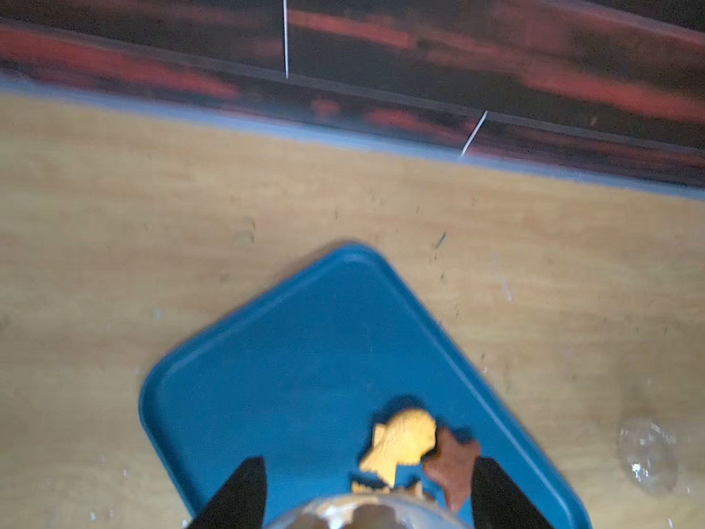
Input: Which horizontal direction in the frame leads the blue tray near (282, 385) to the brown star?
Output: Right
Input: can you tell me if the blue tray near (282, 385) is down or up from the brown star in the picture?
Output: Up
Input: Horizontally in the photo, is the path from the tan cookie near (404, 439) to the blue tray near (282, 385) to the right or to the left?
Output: Left
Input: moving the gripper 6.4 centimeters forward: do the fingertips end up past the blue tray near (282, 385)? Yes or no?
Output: No
